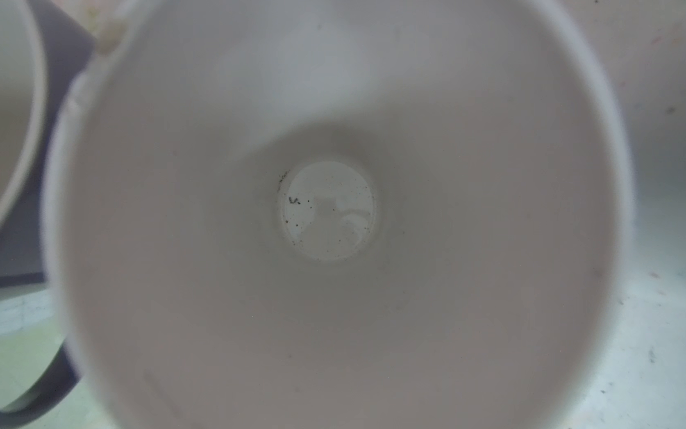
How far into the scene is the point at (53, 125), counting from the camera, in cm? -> About 5.5 centimetres
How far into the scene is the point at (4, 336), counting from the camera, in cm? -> About 13.5 centimetres
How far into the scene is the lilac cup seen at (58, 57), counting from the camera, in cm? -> About 5.7 centimetres
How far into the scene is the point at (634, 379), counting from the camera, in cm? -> About 15.9 centimetres
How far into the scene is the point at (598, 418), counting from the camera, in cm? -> About 15.7 centimetres
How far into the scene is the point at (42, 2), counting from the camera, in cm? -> About 5.8 centimetres
